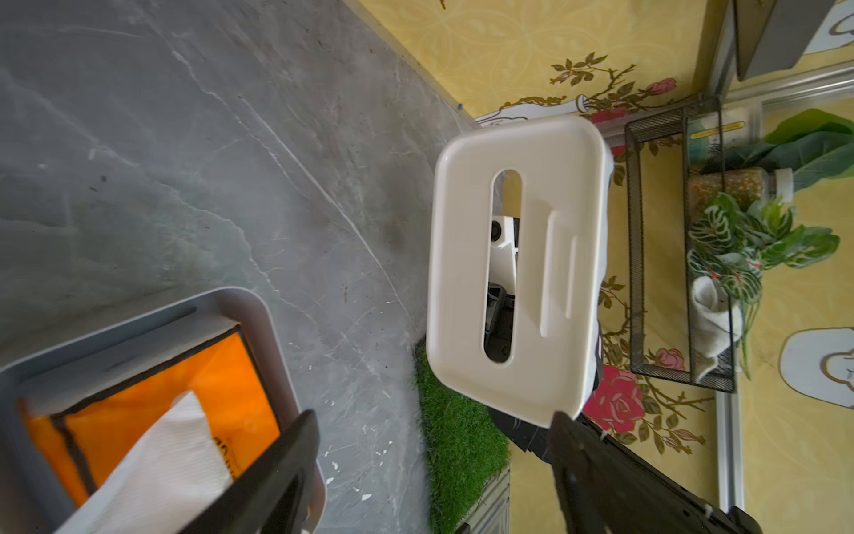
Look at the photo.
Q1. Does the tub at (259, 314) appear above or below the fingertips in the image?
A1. Above

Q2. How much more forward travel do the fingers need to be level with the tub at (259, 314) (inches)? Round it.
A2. ~4 in

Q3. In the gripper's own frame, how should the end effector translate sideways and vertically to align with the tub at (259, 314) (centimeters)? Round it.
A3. Left 11 cm; down 3 cm

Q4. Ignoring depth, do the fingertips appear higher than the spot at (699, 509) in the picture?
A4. Yes

